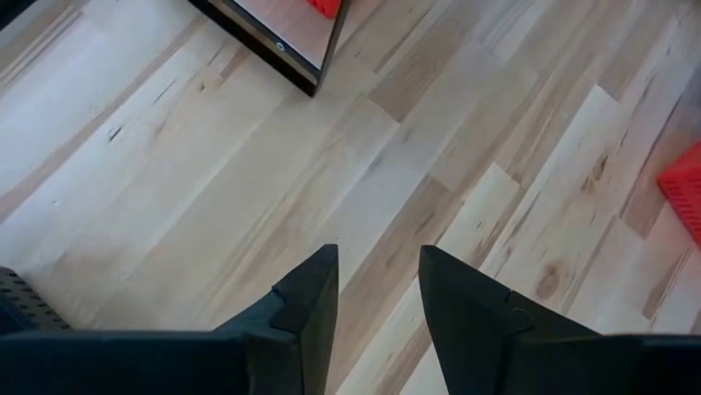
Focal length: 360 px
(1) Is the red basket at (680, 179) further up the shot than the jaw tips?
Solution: Yes.
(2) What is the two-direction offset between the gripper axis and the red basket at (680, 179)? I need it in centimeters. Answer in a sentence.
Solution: The alignment correction needed for the red basket at (680, 179) in the gripper's frame is 31 centimeters to the right and 4 centimeters down.
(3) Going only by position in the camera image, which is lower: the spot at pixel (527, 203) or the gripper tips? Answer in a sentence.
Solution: The gripper tips are lower in the camera image.
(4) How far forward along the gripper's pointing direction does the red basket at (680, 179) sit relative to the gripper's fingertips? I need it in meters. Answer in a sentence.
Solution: Along where the gripper points, the separation between its tips and the red basket at (680, 179) is 0.23 meters.
